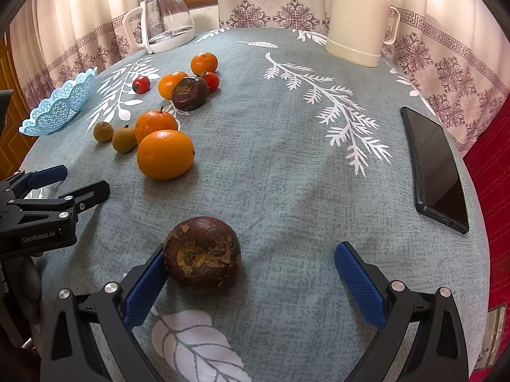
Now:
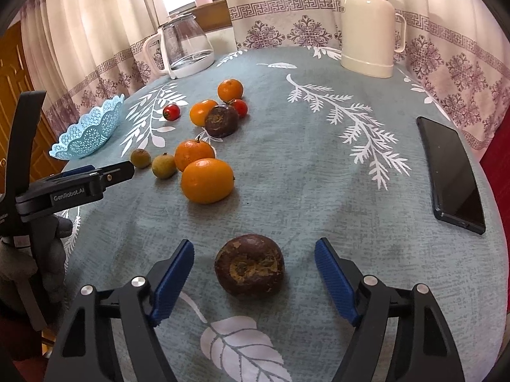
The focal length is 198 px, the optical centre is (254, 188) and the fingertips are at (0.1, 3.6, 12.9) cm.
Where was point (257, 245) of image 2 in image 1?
[207, 230]
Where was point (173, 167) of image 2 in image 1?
[133, 140]
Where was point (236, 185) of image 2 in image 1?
[196, 161]
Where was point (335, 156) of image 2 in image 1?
[310, 135]
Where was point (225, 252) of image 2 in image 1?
[173, 236]
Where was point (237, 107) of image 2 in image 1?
[207, 79]
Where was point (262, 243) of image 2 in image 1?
[213, 228]
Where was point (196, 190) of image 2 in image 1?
[152, 164]
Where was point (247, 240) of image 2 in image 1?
[198, 224]
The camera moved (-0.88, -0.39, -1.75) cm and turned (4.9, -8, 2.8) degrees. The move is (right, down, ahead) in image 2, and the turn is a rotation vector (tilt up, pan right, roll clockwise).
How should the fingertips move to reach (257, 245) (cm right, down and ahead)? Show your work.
In image 1: (207, 230)
Lens distortion: small
Without the rotation = (207, 230) rotated by (-4.9, 8, -2.8) degrees = (237, 249)
Shift in x = 237 - 257 = -20 px
Pixels from centre = 237 - 254 = -17 px
Depth = (focal length * move right - pixels from centre * move ahead) / shift = (198 * (-0.88) - (-17) * (-1.75)) / (-20) = (-174.24 - 29.75) / (-20) = -203.99 / (-20) = 10.2 cm
Right of the camera = (x - centre x) * depth / focal length = (257 - 254) * 10.2 / 198 = 0.2 cm
Down from the camera = (y - centre y) * depth / focal length = (245 - 188) * 10.2 / 198 = 2.9 cm
From the fingertips = (right, down, depth) - fingertips = (0.2, 2.9, 10.2) - (0.1, 3.6, 12.9) = (0.1, -0.7, -2.7) cm
Would closing now pinch that exact spot? maybe
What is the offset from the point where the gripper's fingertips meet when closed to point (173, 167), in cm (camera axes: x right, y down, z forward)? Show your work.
In image 1: (133, 140)
Lens distortion: too large to triangulate
Depth by eye: about 19.8 cm
Right of the camera: about -8.6 cm
Down from the camera: about -2.3 cm
From the fingertips = (right, down, depth) - fingertips = (-8.6, -2.3, 19.8) - (0.1, 3.6, 12.9) = (-8.7, -5.9, 6.9) cm
Would closing now pinch that exact spot? no
